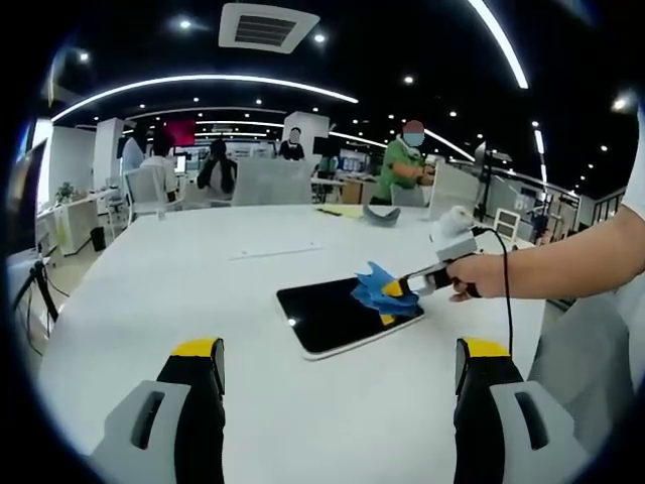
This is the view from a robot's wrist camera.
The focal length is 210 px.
Is the camera more than 0.1 metres away from pixel x=386, y=358? Yes.
Pixel x=401, y=420 — depth? In metres, please. Digits only. 0.17
Say which is more distant from the camera: pixel x=223, y=104 or pixel x=216, y=126. pixel x=216, y=126
Find the distance between pixel x=366, y=126 and the camera. In metres, please. Digits only. 5.64
For my depth test, please say which of pixel x=286, y=223 and pixel x=417, y=154 is the farther object. pixel x=417, y=154
